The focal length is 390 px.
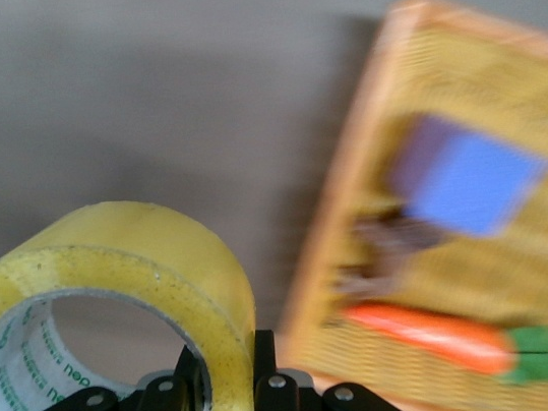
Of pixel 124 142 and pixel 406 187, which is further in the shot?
pixel 124 142

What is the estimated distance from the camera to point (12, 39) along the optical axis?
0.953 ft

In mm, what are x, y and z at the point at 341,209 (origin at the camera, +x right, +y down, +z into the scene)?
(45, 2, 268)

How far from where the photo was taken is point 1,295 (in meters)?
0.110

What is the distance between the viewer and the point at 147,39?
11.42 inches

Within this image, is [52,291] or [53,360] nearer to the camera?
[52,291]

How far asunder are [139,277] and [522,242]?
33.8cm

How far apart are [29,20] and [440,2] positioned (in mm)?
301

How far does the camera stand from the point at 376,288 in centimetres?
33.2

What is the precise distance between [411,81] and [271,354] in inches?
9.12

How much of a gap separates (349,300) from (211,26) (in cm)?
25.1

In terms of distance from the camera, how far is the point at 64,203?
0.331 m

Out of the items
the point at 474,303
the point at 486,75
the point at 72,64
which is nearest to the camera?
the point at 486,75

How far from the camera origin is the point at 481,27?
228mm

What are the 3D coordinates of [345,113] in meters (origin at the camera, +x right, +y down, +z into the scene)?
(0.054, -0.070, 0.303)

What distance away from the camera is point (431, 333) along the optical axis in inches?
13.51

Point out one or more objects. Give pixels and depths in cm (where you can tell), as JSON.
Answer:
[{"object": "purple cube", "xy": [470, 181], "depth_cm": 25.8}, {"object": "tape", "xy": [122, 307]}]

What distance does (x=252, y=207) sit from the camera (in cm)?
32.8
